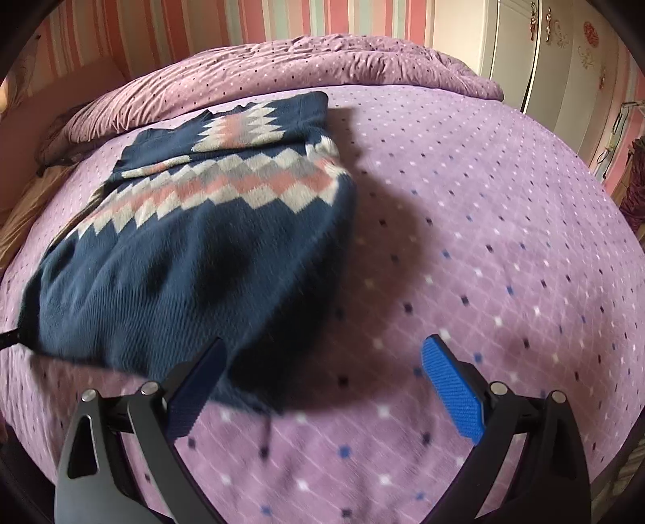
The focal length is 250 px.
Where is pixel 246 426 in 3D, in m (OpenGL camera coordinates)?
(-0.050, -0.106, -0.133)

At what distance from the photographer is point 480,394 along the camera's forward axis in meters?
0.063

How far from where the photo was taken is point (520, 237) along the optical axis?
8.59 inches

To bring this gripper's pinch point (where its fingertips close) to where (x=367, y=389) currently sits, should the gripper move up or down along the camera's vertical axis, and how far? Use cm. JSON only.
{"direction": "down", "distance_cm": 4.5}

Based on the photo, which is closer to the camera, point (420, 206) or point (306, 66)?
point (420, 206)

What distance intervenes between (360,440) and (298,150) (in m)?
0.350

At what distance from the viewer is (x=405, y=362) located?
15.6 cm

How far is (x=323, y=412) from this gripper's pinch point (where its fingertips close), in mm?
59

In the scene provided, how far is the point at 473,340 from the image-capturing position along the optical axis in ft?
0.515

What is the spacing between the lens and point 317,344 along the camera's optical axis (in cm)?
16.9

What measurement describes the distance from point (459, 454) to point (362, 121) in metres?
0.507

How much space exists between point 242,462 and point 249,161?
350mm

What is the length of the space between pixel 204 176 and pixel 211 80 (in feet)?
1.778

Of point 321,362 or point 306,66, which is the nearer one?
point 321,362

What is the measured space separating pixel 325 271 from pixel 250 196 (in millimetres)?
164

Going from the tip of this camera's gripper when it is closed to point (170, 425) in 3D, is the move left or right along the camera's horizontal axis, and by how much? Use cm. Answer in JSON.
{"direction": "left", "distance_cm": 4.9}

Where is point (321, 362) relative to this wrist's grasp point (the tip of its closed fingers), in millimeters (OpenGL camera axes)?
(-2, -30, -32)

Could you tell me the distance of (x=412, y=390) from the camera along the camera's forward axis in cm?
14.3

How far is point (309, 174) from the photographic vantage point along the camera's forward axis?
0.949 ft

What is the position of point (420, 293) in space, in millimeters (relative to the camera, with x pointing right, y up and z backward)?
(78, -23, -189)

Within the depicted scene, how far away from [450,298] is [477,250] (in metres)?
0.071

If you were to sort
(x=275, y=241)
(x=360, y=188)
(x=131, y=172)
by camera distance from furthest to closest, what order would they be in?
(x=131, y=172) → (x=360, y=188) → (x=275, y=241)

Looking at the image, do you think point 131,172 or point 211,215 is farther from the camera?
point 131,172

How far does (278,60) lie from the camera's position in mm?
573

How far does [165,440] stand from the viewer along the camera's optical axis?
0.137ft

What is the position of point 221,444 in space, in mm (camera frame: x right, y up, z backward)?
(-68, -120, -124)

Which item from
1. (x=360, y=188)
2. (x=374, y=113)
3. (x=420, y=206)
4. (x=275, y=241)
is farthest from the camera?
(x=374, y=113)
